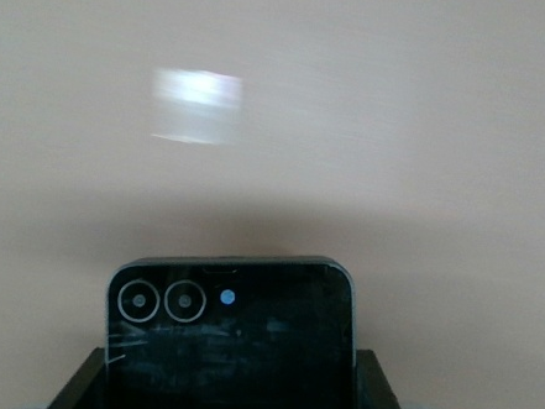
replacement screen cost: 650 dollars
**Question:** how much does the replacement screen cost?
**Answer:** the replacement screen costs 650 dollars.

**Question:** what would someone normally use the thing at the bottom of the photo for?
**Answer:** it's normally used for calling, messaging and taking photos.

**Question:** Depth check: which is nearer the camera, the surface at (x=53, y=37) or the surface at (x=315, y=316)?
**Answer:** The surface at (x=315, y=316)

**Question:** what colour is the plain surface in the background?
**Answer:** a pale greyish beige

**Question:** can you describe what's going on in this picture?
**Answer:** the back of a phone with two ringed camera lenses sticks up from the bottom edge, with dark angled parts on either side of it. behind it is a plain, mostly empty surface with a soft shadow and a bright, blurry patch toward the upper left.

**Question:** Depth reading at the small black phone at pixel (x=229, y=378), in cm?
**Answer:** 13.3 cm

